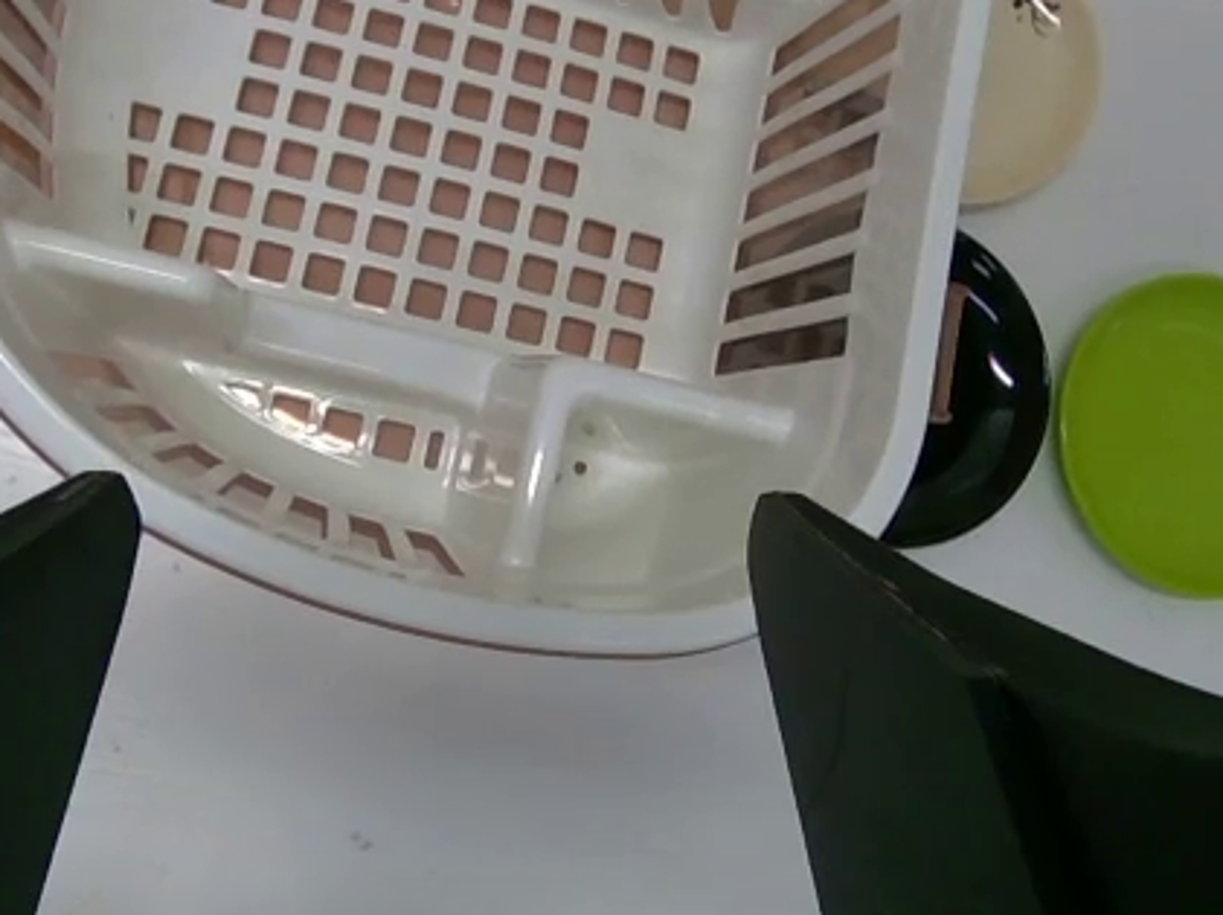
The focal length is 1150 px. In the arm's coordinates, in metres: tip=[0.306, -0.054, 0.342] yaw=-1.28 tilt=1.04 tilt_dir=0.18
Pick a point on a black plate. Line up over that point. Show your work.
Black plate: at (977, 454)
Where the gripper would land: (320, 532)
Error right in the picture ≈ 0.288 m
Error up in the picture ≈ 0.036 m
Picture right, in the arm's axes = (cos(yaw), sin(yaw)) = (cos(-1.28), sin(-1.28)) = (0.287, -0.958)
Picture up, in the arm's axes = (-sin(yaw), cos(yaw)) = (0.958, 0.287)
Move = error right * picture right + error up * picture up = 0.288 * (0.287, -0.958) + 0.036 * (0.958, 0.287) = (0.117, -0.266) m
Target = tip + move = (0.306, -0.054) + (0.117, -0.266) = (0.423, -0.320) m
Length of the move = sqrt(0.117^2 + (-0.266)^2) = 0.291 m
Lined up to begin with (within 0.02 m)? 0.291 >= 0.02, so no
